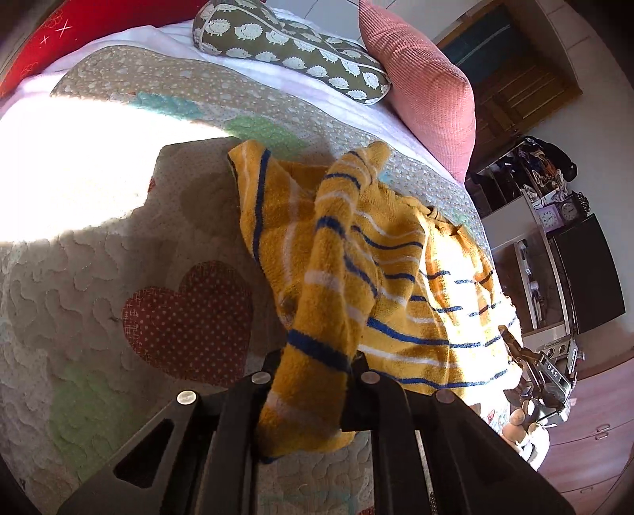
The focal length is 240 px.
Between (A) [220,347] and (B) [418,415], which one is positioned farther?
(A) [220,347]

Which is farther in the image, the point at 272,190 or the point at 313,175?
the point at 313,175

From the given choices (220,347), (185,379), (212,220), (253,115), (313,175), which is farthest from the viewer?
(253,115)

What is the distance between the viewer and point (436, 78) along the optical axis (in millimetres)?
266

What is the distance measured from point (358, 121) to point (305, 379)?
1.434 ft

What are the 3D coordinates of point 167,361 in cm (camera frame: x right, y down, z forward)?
(-9.5, 6.1, 12.7)

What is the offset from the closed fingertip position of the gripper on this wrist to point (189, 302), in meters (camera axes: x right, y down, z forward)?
(-0.085, -0.011, 0.018)

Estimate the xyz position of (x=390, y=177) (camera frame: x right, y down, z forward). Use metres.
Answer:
(0.113, -0.135, 0.341)

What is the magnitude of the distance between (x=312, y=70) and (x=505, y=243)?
1597mm

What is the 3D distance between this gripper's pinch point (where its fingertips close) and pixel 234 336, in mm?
63

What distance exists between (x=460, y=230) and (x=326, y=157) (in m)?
0.227

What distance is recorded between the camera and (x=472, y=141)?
1.411 feet

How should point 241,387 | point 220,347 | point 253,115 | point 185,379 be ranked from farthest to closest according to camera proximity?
point 253,115 > point 220,347 > point 185,379 > point 241,387

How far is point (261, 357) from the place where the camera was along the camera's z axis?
0.160 metres

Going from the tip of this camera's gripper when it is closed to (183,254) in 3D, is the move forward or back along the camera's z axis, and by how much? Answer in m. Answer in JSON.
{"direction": "forward", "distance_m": 0.026}

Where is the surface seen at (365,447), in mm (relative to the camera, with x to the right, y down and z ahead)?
(41, 149, 157)

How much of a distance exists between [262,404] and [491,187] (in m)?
2.329

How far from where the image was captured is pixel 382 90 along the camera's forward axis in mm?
409

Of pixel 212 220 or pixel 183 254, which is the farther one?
pixel 212 220

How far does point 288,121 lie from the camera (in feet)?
0.863

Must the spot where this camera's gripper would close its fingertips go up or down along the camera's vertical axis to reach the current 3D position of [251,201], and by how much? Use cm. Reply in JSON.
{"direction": "up", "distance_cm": 7.6}

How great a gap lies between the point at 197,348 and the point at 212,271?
0.056 m

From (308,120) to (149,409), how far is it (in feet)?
1.165

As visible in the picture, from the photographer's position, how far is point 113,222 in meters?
0.132

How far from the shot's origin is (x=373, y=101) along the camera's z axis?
43.7 centimetres

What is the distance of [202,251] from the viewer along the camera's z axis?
0.166m

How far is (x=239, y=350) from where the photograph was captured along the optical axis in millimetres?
155
